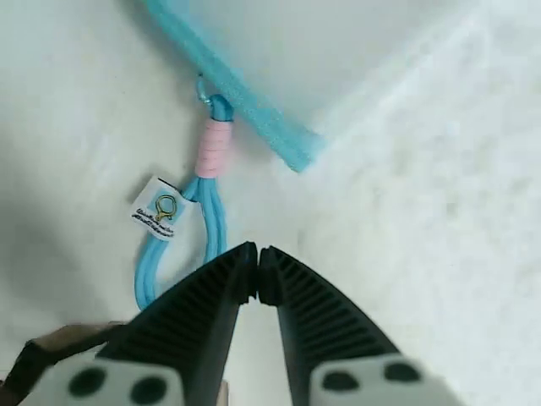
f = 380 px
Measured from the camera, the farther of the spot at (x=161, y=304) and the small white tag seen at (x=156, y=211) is the small white tag seen at (x=156, y=211).
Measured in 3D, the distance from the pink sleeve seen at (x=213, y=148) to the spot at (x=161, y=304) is 0.11 metres.
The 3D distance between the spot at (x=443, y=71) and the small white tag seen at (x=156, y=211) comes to 0.16 metres.
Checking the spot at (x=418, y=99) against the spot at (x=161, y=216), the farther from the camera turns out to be the spot at (x=161, y=216).
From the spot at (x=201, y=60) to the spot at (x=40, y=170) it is 0.11 metres.
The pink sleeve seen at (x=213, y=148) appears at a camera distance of 0.20 metres.
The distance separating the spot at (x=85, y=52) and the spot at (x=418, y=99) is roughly 0.16 metres.
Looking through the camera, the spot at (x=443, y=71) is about 0.18 metres away.
